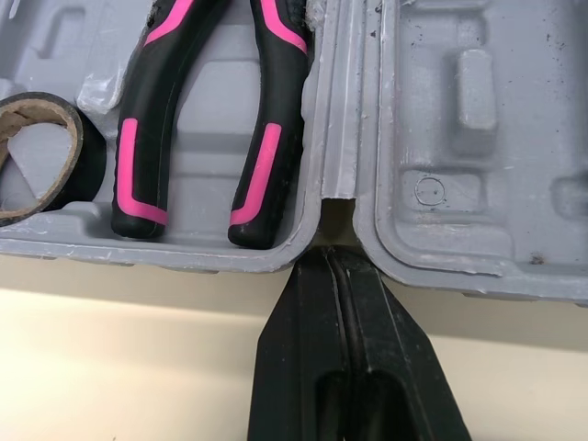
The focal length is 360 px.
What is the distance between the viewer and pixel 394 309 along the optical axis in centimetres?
6.6

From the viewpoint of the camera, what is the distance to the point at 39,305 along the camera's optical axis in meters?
0.11

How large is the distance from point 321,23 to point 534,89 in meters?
0.06

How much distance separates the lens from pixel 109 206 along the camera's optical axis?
3.93 inches

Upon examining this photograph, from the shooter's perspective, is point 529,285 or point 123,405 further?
point 123,405

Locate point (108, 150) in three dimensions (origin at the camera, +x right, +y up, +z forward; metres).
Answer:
(-0.059, 0.023, 0.111)

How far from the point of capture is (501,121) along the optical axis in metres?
0.10

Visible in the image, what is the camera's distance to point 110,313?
0.342ft

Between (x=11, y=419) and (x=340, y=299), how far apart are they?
0.336ft

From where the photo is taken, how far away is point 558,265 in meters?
0.09

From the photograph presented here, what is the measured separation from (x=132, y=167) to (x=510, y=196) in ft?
0.33

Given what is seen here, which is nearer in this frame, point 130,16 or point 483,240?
point 483,240

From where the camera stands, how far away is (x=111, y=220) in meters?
0.09

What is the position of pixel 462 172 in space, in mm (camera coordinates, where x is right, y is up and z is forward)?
(44, 13, 94)

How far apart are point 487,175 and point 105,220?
102 mm

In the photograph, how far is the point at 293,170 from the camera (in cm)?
9.3

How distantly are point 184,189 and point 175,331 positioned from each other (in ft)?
0.13

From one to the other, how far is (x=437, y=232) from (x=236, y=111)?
0.07 meters

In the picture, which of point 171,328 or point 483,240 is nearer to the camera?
point 483,240

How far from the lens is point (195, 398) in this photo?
9.4 centimetres

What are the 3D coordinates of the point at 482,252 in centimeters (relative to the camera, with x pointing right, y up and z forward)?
(4.0, -0.6, 7.7)
